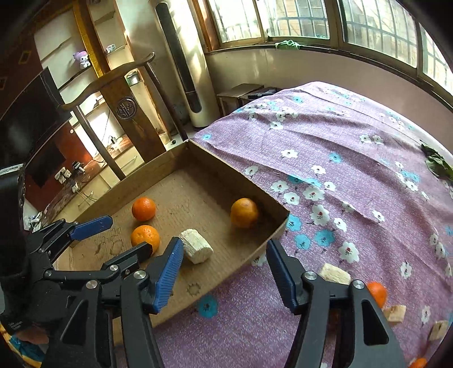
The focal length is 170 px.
Determine whether the purple flowered cloth at x=343, y=161 or the orange at x=244, y=212 is closer to the camera.
the orange
What's the range from the camera to the pale sugarcane chunk at x=197, y=249?
15.8cm
Find the true width of the orange at x=244, y=212.
3.0cm
